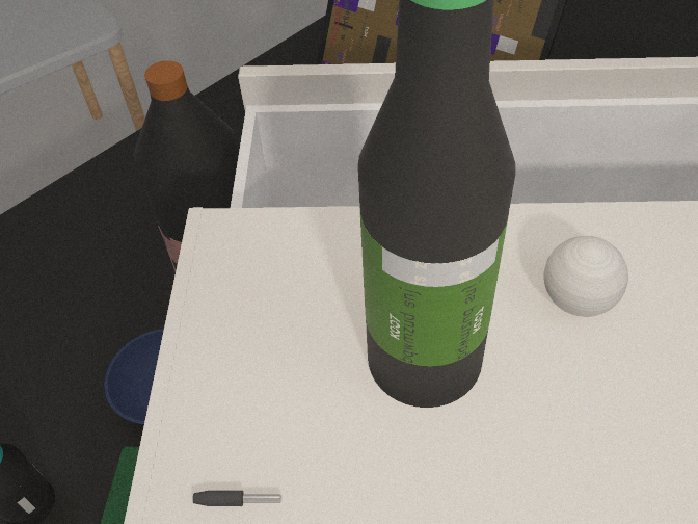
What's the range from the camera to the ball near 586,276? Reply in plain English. Somewhere near 37.4 centimeters.
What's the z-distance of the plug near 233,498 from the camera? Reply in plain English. Close to 34.4 centimeters.
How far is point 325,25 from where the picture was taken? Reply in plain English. Roughly 103.5 centimeters.
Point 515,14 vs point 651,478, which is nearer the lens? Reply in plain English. It's point 651,478.
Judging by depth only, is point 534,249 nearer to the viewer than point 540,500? nope
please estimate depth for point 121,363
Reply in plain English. The camera is 76.4 centimeters from point 121,363.
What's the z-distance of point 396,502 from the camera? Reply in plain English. Approximately 34.6 centimeters.
